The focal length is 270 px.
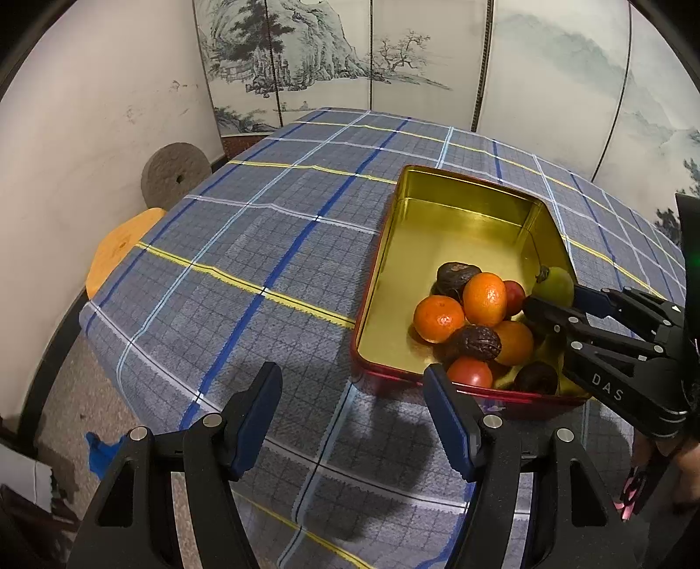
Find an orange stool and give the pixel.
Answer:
(118, 249)

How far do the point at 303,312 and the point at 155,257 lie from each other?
220 mm

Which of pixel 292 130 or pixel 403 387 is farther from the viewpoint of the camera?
pixel 292 130

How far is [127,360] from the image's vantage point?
7.36 inches

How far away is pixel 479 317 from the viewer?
0.170 metres

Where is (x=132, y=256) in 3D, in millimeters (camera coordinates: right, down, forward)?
(-295, -54, 272)

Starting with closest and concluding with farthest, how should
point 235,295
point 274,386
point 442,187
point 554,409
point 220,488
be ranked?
point 220,488 → point 274,386 → point 554,409 → point 235,295 → point 442,187

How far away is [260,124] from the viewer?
4.027ft

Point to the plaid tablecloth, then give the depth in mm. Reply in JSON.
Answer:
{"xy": [245, 262], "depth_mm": 255}

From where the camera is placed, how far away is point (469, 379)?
0.153 meters

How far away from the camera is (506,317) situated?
0.195 meters

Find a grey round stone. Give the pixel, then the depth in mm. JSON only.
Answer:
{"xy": [175, 173], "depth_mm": 1156}

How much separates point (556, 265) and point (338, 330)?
0.223 m

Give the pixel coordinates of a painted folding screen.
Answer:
(350, 57)

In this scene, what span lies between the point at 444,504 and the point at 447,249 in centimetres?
22.8

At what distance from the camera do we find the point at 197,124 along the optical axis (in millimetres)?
1200

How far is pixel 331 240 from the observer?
270 mm

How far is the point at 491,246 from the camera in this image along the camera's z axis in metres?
0.263

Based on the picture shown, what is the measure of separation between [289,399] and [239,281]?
126mm

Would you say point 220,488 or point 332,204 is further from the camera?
point 332,204

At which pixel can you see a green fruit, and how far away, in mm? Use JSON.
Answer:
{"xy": [555, 285], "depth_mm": 149}

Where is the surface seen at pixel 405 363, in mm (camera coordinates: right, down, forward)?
(41, 49, 191)
